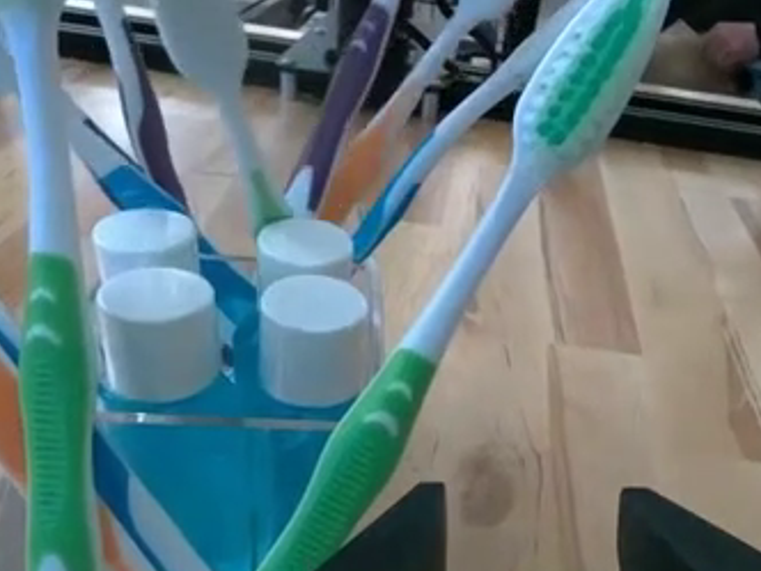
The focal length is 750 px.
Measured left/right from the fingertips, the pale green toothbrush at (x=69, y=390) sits 7.4 cm left.
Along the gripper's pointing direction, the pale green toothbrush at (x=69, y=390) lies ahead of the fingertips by 1.7 cm.
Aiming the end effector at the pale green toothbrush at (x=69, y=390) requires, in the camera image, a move up.
